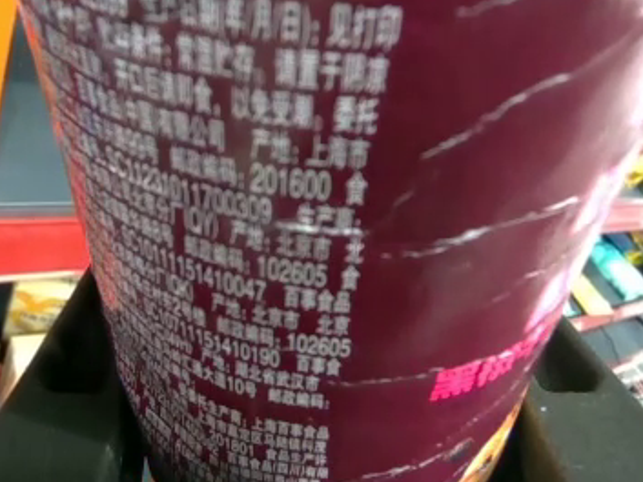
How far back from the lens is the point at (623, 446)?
Close to 81 mm.

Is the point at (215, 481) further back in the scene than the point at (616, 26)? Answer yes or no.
Yes

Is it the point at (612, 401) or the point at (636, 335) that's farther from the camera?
The farther one is the point at (636, 335).

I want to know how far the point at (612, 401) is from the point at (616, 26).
Estimated: 60 mm.

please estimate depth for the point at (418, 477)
It's roughly 75 mm from the lens.

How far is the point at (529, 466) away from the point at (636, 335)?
Looks like 1967 mm.

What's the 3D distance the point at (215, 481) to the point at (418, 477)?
Close to 25 mm.

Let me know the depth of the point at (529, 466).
I'd say 85 mm.

